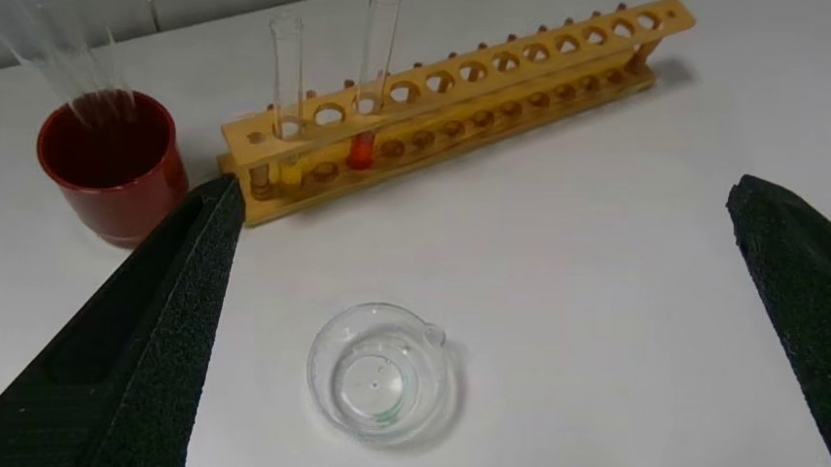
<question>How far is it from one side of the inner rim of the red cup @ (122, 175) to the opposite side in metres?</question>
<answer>0.07 m</answer>
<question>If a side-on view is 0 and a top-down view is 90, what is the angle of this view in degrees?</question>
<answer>61 degrees</answer>
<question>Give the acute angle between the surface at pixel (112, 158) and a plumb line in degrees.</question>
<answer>20 degrees</answer>
